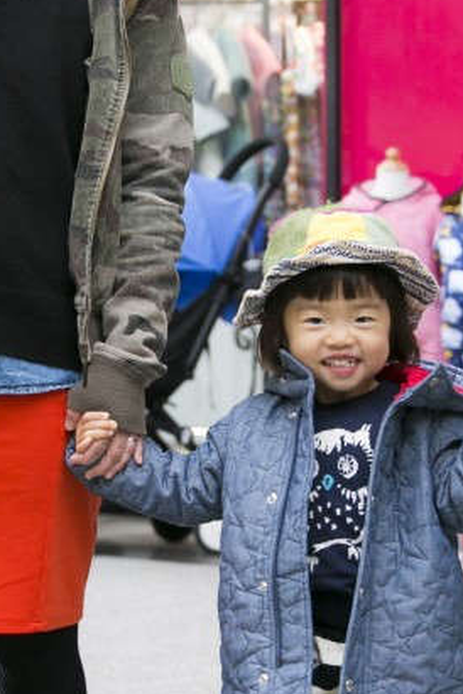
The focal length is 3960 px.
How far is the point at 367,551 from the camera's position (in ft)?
19.0

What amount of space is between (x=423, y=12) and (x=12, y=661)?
27.6 feet

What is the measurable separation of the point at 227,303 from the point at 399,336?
799 cm

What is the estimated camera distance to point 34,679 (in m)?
6.14

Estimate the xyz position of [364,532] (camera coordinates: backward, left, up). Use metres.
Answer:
(-5.82, -0.19, -0.27)

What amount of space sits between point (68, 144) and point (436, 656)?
3.26 ft

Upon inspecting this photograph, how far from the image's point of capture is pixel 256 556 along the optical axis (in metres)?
5.85

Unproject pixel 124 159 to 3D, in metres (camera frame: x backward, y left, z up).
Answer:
(-6.22, 0.17, 0.29)

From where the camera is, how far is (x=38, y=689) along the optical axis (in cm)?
615

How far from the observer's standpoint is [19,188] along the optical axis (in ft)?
19.8

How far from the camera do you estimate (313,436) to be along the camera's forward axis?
19.4 feet

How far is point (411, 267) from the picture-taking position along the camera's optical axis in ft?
19.6

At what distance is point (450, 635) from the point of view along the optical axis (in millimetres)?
5815

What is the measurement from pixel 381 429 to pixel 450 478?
131 mm

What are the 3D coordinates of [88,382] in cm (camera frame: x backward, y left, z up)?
(-604, 22, -5)

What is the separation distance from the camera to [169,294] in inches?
246

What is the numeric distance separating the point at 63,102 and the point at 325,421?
0.64m

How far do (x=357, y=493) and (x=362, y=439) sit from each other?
3.5 inches
